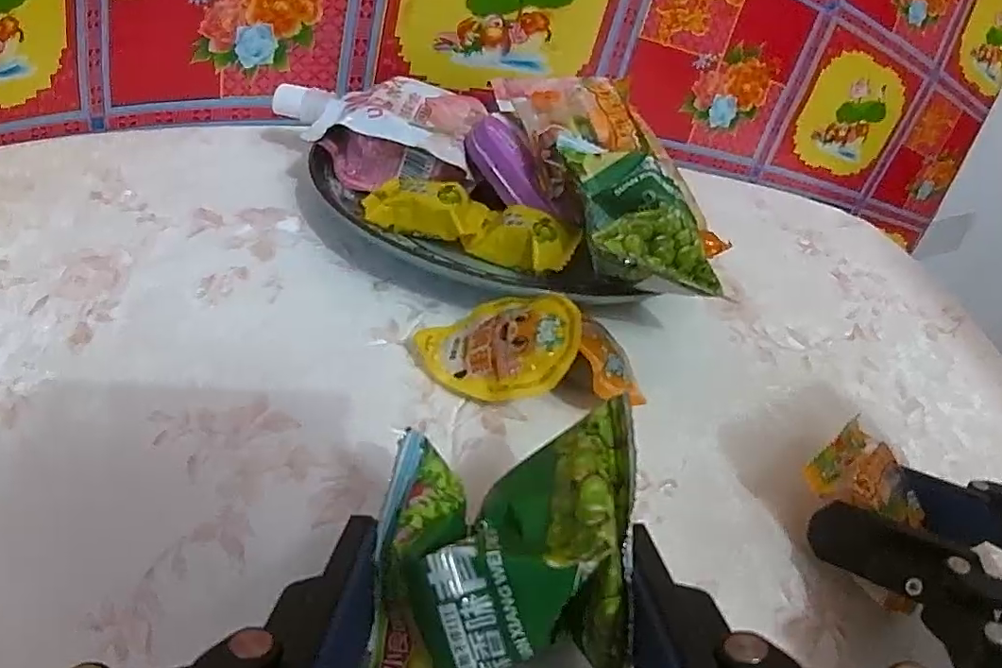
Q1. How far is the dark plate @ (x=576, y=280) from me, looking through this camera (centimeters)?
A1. around 19.5 cm

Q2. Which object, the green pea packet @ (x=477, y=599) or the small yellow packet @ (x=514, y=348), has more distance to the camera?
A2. the small yellow packet

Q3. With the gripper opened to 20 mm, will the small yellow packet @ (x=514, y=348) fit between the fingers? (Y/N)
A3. N

